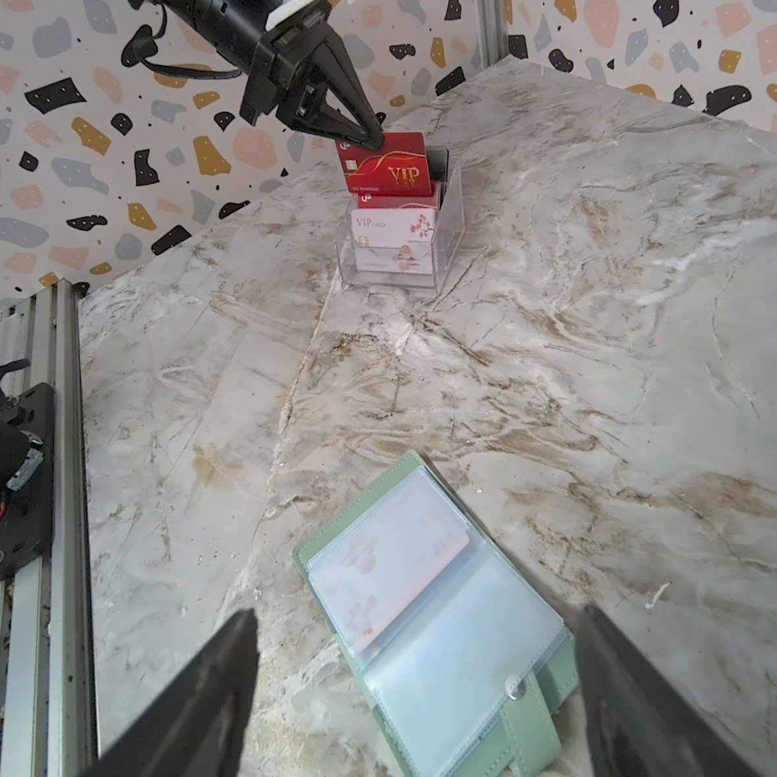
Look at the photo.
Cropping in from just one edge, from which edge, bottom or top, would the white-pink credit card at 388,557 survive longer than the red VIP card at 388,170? top
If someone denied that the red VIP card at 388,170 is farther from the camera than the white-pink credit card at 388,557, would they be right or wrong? wrong
